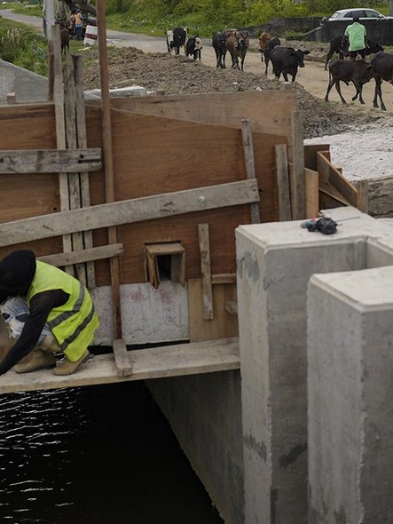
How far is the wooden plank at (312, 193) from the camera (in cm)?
749.2
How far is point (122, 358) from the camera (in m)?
7.086
